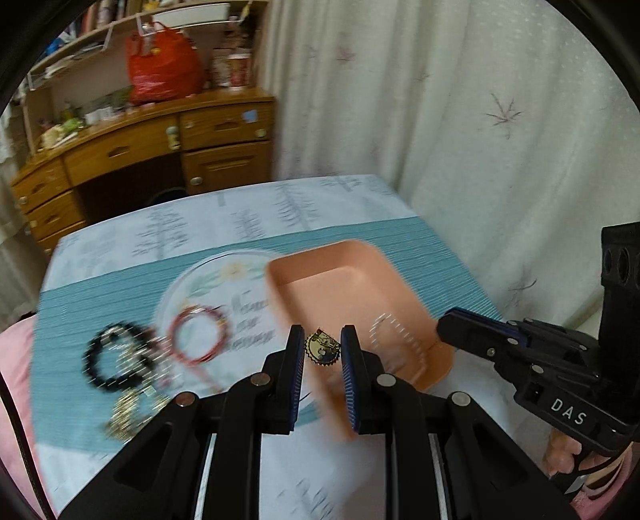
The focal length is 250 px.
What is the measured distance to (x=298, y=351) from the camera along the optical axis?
0.10 meters

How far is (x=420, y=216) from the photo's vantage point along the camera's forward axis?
418mm

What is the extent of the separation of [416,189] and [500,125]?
21.0 centimetres

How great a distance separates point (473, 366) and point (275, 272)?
256 mm

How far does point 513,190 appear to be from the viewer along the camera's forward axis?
0.794ft

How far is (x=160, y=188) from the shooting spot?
0.77 metres

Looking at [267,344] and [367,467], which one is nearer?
[367,467]

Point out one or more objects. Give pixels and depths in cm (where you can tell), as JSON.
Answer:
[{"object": "black bead bracelet", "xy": [115, 360]}, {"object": "red cord bracelet", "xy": [196, 336]}, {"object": "tree-print cloth", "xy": [240, 216], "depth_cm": 34.8}, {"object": "peach tray", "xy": [343, 287], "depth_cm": 28.8}, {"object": "red bag", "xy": [159, 67]}, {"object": "gold chain", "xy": [127, 416]}]

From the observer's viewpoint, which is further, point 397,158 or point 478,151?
point 397,158

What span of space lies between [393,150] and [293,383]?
0.51 meters

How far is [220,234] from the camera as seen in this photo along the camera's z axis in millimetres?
318

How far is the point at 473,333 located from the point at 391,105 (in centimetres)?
47.0

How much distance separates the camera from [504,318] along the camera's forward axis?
11.60 inches

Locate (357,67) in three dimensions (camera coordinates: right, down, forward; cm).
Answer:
(9.3, -49.2, 43.6)

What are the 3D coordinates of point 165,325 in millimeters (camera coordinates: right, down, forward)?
(-164, 57, 222)

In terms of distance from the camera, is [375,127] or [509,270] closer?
[509,270]

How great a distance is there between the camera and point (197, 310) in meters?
0.24

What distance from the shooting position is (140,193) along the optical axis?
28.86 inches
